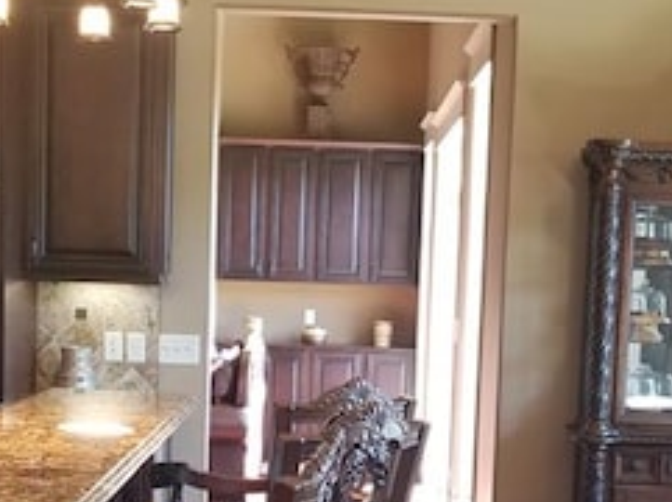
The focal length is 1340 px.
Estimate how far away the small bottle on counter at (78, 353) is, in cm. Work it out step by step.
Endpoints: (76, 306), (76, 390)
True size ~ 32.6 cm
Size in the image = 390 - 306 = 84 px
Distance = focal length * true size / size in the image = 1340 * 32.6 / 84 = 520.0 cm
